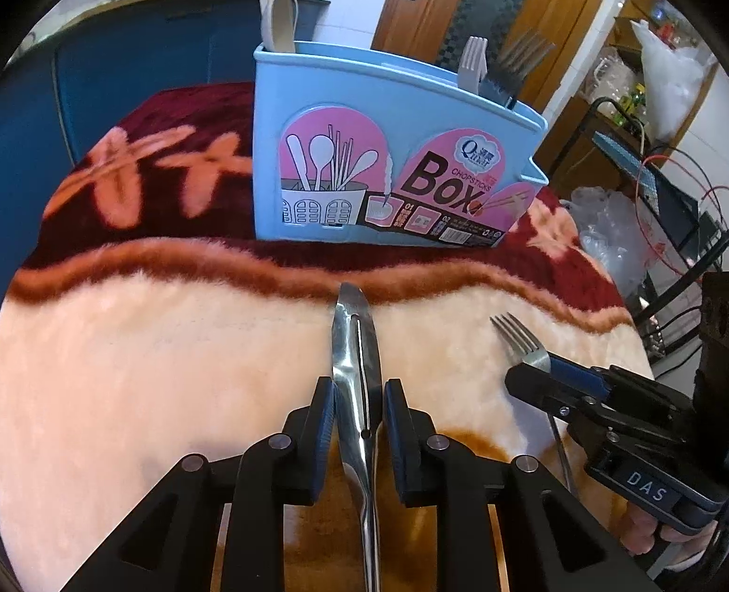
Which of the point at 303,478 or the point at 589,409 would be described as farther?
the point at 589,409

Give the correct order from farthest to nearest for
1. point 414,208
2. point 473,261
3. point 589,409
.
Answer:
point 473,261
point 414,208
point 589,409

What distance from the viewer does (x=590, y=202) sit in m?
0.450

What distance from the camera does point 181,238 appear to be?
0.143 meters

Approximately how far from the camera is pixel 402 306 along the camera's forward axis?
152 mm

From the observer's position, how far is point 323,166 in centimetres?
12.7

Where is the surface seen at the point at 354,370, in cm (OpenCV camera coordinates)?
(-0.4, 3.1, 12.0)

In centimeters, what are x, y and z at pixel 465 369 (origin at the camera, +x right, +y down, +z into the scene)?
(5.3, 3.8, 14.2)

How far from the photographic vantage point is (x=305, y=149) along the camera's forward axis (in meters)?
0.117

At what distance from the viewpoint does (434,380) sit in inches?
5.27

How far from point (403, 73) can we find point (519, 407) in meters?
0.172

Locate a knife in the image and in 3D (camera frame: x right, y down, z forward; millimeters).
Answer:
(354, 347), at (-4, 22, 126)

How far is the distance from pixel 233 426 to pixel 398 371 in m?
0.078

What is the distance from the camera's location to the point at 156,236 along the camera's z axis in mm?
142

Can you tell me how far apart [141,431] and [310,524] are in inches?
3.15

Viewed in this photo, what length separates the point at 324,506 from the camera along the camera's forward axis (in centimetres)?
9.2

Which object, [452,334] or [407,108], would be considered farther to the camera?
[452,334]

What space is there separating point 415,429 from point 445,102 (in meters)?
0.130
